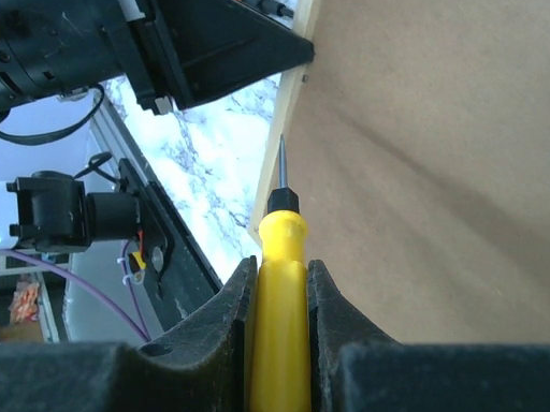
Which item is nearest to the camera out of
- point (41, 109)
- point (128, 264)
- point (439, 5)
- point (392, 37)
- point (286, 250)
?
point (286, 250)

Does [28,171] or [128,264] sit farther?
[28,171]

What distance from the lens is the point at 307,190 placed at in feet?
0.897

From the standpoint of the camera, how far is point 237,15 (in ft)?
0.749

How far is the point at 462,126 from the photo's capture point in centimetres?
17.9

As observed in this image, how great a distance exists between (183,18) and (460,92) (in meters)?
0.141

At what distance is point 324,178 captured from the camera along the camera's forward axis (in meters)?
0.259

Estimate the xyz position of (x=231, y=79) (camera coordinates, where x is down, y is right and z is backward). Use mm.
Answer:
(-72, -25, -244)

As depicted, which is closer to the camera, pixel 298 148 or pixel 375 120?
pixel 375 120

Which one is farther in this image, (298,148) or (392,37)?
(298,148)

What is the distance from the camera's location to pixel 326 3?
245 mm

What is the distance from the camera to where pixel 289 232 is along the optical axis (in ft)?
0.505

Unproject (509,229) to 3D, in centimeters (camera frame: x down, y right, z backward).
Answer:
(0.9, 9.6, -16.5)

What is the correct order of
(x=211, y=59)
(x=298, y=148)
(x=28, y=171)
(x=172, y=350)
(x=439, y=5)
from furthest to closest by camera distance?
(x=28, y=171), (x=298, y=148), (x=211, y=59), (x=439, y=5), (x=172, y=350)

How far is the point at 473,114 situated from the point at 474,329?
3.80 inches

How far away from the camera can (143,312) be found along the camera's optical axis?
22.95 inches

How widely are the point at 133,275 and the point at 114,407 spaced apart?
0.609 m

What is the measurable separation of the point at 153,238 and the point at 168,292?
0.069m

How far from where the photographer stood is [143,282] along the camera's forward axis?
22.69 inches

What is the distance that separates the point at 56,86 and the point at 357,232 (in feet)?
0.587

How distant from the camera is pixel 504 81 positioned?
0.530 ft

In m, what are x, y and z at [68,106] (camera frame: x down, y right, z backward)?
(-0.163, -0.340, -0.716)

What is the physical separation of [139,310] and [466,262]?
50.3 centimetres
